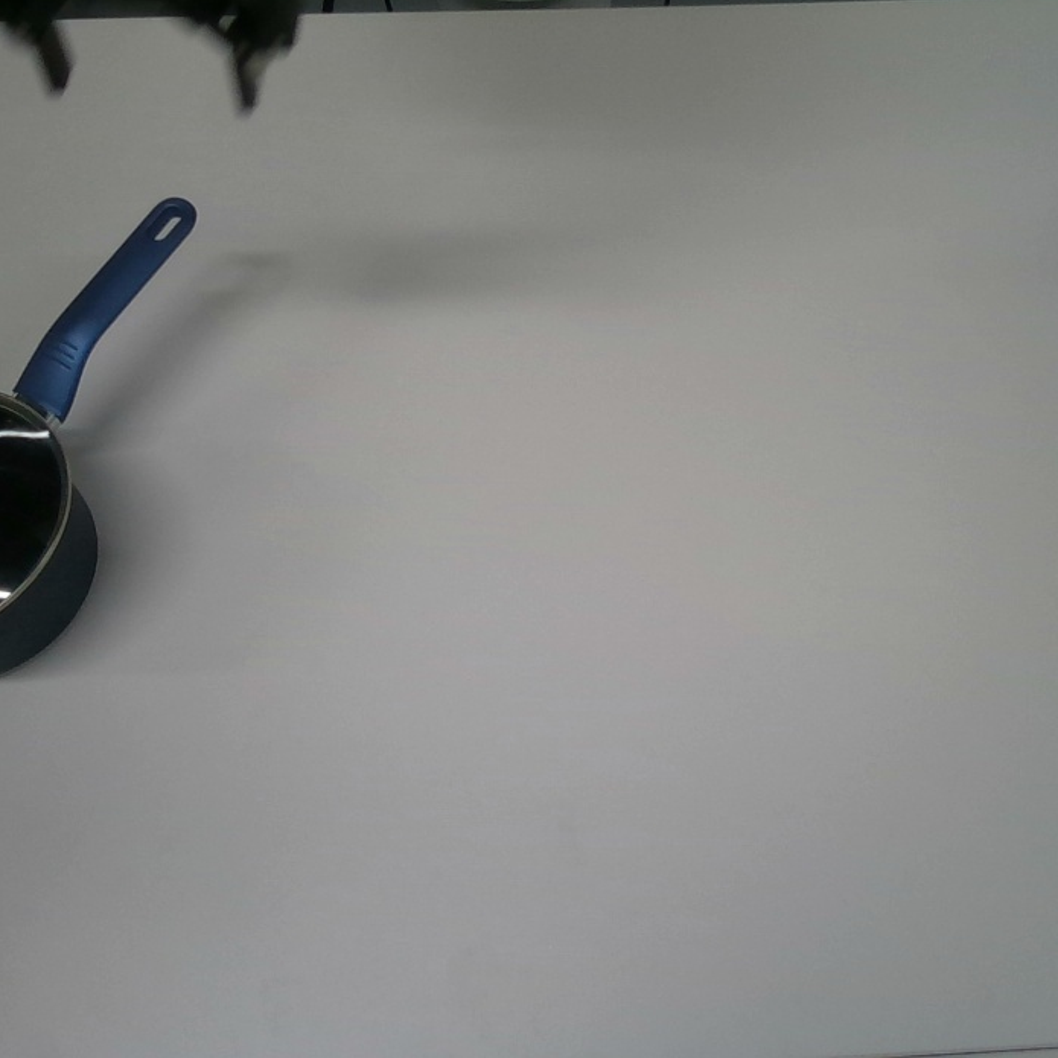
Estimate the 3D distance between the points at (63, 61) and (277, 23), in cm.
12.8
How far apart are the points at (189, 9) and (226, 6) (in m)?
0.032
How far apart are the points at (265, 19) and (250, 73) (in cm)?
4.4
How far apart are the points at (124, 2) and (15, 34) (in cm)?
5.9
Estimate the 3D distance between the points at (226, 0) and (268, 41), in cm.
3.0
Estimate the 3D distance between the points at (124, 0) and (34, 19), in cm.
4.6
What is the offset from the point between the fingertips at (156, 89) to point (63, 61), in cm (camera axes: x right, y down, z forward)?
-4.3, -1.1, -0.8
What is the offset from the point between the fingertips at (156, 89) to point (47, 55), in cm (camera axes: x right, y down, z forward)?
-4.1, -0.7, -2.9
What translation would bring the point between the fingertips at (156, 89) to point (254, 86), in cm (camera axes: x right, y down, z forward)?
5.3, 0.3, -1.5
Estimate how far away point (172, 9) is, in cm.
60.4
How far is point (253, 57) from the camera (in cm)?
64.1
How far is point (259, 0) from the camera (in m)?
0.603
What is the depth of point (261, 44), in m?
0.634
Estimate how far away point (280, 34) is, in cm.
62.0
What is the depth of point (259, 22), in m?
0.614
